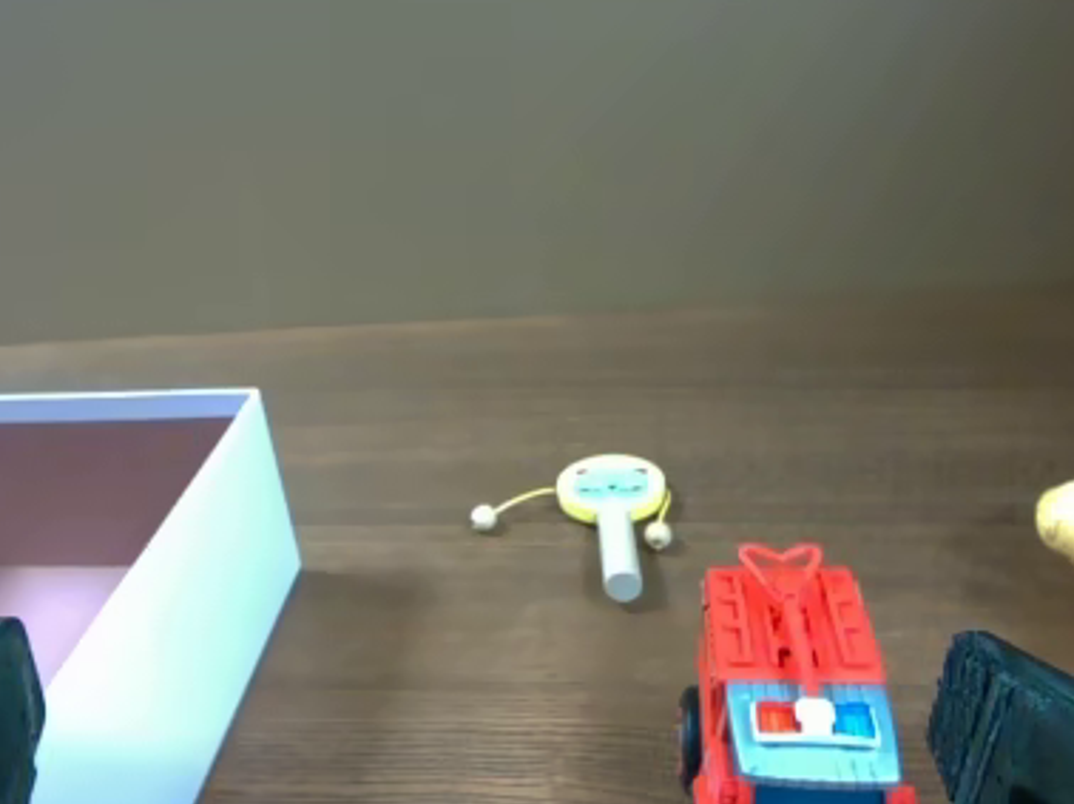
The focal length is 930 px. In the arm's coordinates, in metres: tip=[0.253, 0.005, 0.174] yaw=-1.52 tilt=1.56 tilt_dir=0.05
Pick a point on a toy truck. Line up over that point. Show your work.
Toy truck: at (785, 731)
Spot straight below the gripper: below the image
Offset right in the image ~ 0.059 m
Offset up in the image ~ 0.091 m
Image right, in the arm's axes = (cos(yaw), sin(yaw)) = (cos(-1.52), sin(-1.52)) = (0.051, -0.999)
Image up, in the arm's axes = (-sin(yaw), cos(yaw)) = (0.999, 0.051)
Move = offset right * image right + offset up * image up = 0.059 * (0.051, -0.999) + 0.091 * (0.999, 0.051) = (0.094, -0.054) m
Target = tip + move = (0.253, 0.005) + (0.094, -0.054) = (0.347, -0.049) m
Distance to move = sqrt(0.094**2 + (-0.054)**2) = 0.108 m
Lined up before moving (within 0.02 m)? 0.108 >= 0.02, so no
